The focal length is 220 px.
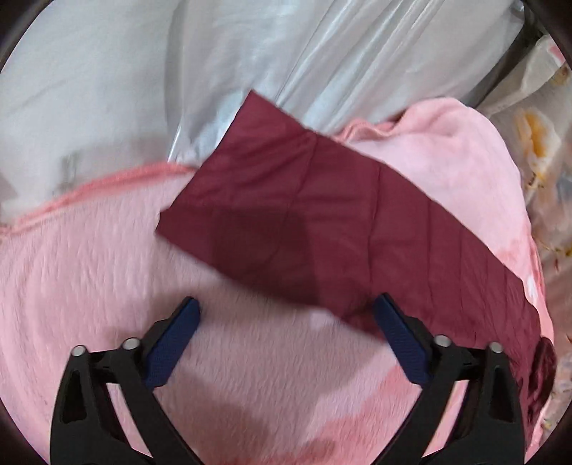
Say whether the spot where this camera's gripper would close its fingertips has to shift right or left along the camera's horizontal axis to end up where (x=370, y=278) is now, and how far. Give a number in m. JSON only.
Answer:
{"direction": "right", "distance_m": 0.053}

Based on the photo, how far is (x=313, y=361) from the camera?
0.107 metres

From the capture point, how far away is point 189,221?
11.6 cm

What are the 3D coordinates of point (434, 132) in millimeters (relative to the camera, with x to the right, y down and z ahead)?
(205, -137, 230)

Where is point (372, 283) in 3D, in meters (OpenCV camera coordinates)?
(0.054, 0.032, 0.127)

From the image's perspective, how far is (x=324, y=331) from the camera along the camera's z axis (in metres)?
0.117

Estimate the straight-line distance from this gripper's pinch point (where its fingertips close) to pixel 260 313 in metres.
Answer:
0.025

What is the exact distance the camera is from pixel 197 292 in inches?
4.20

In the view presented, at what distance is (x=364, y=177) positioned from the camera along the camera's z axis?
0.164m

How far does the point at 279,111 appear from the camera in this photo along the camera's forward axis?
0.494 ft

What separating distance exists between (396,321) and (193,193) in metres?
0.129

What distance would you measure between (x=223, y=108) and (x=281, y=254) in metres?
0.110

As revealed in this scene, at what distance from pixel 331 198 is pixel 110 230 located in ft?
0.481

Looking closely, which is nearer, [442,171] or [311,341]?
[311,341]

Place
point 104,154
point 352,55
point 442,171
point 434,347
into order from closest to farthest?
point 434,347, point 104,154, point 352,55, point 442,171

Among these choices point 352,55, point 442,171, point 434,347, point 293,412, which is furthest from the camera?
point 442,171

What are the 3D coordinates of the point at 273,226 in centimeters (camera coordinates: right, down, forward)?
(-0.7, -0.3, 12.8)

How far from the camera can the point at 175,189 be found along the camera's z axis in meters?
0.131

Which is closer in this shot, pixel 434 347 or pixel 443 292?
pixel 434 347

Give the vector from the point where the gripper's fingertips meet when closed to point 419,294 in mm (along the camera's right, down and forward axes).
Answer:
(98, 11, 4)

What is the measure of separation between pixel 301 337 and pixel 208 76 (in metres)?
0.166

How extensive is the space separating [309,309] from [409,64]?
272 mm

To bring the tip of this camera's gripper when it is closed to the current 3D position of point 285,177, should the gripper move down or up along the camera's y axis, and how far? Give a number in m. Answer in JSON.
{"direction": "up", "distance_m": 0.071}

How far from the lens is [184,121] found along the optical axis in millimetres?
128

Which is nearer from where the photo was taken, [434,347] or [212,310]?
[434,347]

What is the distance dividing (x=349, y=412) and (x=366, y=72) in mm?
275

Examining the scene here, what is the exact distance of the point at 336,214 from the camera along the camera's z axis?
142mm
